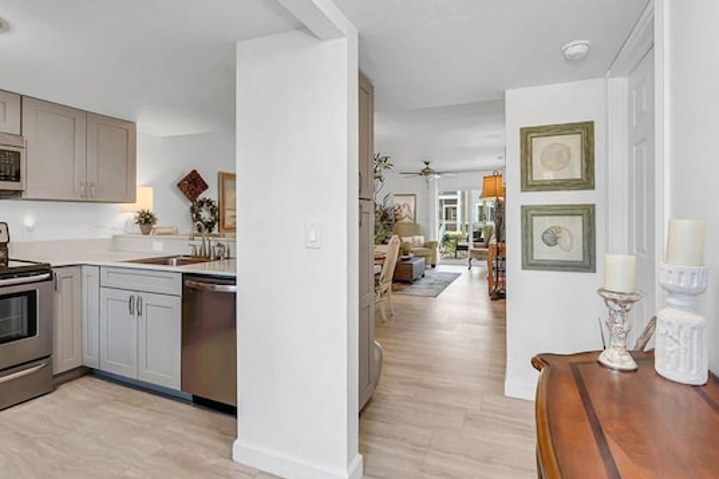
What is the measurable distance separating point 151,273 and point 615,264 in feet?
8.77

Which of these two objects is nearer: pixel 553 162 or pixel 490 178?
pixel 553 162

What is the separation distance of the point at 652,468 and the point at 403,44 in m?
1.92

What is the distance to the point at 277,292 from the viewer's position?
1855 millimetres

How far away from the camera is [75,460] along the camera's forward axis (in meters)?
1.97

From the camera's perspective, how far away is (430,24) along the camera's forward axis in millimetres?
1718

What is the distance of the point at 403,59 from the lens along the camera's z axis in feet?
6.91

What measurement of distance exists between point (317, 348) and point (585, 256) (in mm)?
1815

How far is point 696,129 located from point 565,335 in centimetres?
166

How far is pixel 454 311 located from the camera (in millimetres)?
5059

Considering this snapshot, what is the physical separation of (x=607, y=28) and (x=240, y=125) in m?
1.80

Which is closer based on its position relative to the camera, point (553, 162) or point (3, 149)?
point (553, 162)

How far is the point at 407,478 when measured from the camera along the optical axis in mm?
1794

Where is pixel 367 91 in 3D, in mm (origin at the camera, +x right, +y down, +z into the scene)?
(55, -888, 2301)

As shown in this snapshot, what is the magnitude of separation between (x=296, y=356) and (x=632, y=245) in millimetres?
1992

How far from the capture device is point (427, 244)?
9.30 metres

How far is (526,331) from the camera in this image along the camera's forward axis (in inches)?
101

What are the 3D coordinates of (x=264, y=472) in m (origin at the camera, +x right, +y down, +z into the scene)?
(-0.46, 1.15, 1.86)

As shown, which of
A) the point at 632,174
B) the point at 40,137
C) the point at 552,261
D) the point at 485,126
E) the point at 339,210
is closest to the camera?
the point at 339,210

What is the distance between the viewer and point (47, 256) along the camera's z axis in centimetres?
335

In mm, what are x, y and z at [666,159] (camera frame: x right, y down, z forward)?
(1118, -289, 1333)

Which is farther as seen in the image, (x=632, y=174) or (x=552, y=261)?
(x=552, y=261)

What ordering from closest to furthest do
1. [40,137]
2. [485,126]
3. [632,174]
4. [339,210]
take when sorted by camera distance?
1. [339,210]
2. [632,174]
3. [40,137]
4. [485,126]
